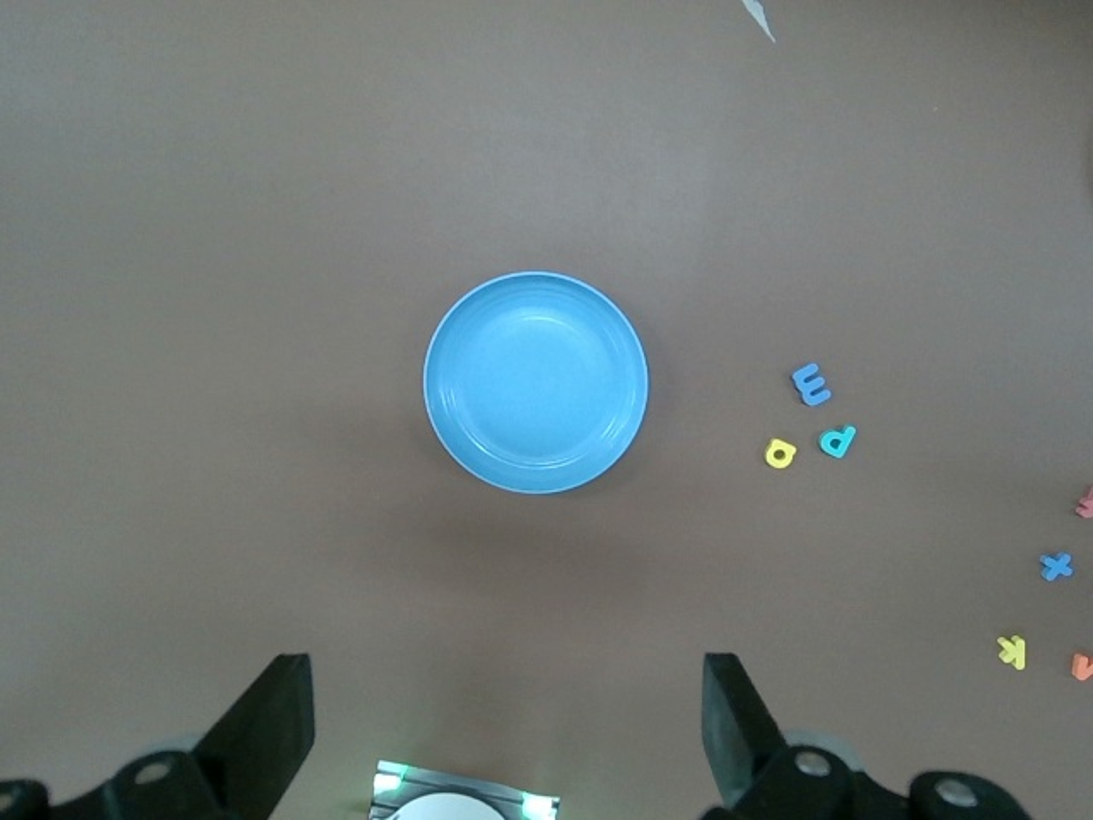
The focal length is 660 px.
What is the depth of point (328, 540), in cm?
64.1
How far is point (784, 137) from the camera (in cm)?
56.1
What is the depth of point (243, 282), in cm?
59.5
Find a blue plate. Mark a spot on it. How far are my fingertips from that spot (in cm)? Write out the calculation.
Where the fingertips would meet: pixel (510, 667), depth ≈ 16.4 cm
Blue plate: pixel (537, 383), depth ≈ 60.0 cm
Ahead = object depth − fingertip depth = 60.0 − 16.4 = 43.6 cm
Right of the fingertips ≈ -0.3 cm
Down from the fingertips ≈ -9.3 cm
Straight-line distance = √(ahead² + right² + down²) = √(43.6² + (-0.3)² + (-9.3)²) = 44.6 cm
